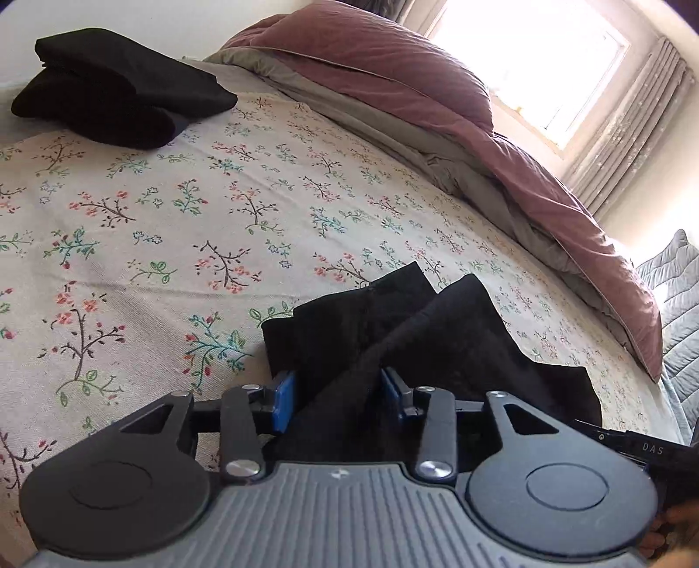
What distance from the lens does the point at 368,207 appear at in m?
0.428

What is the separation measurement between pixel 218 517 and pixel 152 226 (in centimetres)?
24.0

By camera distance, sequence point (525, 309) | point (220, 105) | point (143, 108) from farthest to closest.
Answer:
point (525, 309) → point (220, 105) → point (143, 108)

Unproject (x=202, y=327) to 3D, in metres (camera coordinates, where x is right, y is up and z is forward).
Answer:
(-0.086, -0.018, 0.188)

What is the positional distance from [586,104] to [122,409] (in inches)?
117.22

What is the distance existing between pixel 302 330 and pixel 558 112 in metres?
2.791

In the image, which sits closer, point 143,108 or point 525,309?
point 143,108

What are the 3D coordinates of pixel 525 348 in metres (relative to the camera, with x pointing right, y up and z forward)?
(0.245, -0.066, 0.382)

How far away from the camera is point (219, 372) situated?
175 mm

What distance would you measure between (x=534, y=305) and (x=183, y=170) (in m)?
0.574

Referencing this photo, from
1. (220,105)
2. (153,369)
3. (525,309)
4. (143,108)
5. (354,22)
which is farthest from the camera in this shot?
(354,22)

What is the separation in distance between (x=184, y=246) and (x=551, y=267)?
34.97 inches

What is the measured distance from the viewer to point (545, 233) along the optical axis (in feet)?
2.344

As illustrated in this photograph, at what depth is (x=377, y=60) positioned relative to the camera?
65.0 cm

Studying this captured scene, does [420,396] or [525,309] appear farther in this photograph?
[525,309]

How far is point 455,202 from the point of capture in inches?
26.27

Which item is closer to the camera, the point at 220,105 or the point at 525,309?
the point at 220,105

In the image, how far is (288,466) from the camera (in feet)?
0.200

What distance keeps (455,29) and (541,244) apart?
222.6cm

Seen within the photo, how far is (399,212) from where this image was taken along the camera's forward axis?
18.48 inches

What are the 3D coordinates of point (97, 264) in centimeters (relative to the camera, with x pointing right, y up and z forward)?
(-16.5, 2.3, 17.4)

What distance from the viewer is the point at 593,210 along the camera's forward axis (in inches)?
75.92

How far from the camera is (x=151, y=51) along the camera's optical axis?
0.298 metres
